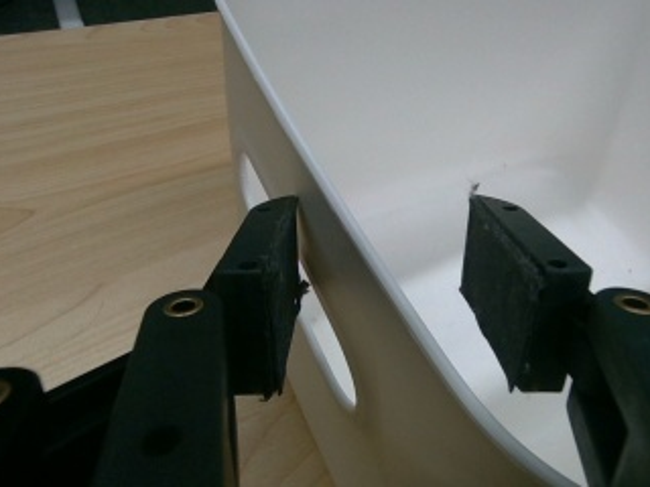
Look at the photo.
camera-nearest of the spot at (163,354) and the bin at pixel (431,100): The spot at (163,354)
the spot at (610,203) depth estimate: 27.3 cm
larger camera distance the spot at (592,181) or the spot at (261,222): The spot at (592,181)
